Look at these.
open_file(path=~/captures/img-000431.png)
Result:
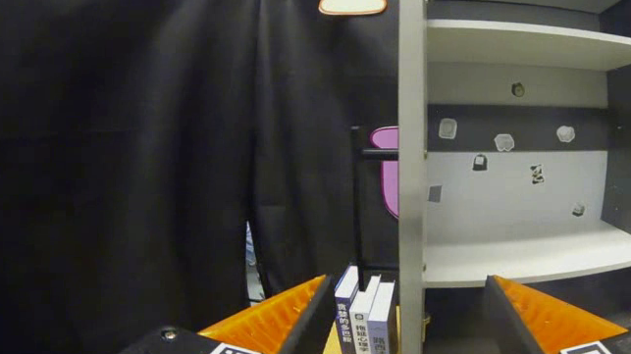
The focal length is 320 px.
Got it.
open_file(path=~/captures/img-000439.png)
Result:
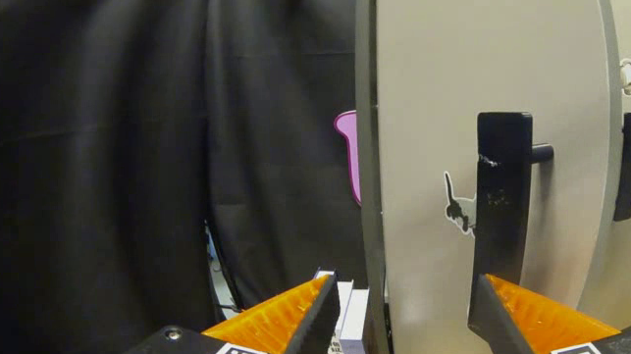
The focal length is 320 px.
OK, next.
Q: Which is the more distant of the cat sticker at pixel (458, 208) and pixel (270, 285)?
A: Pixel (270, 285)
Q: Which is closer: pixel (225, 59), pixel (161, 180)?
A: Pixel (161, 180)
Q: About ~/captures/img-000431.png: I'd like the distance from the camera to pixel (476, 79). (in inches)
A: Approx. 23.1 in
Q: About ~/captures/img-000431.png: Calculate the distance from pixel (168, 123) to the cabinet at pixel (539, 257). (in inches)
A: Approx. 29.2 in
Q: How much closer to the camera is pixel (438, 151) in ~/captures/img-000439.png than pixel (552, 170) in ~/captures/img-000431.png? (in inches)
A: 13.8 in
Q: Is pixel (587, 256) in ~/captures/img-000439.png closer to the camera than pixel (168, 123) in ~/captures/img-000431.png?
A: Yes
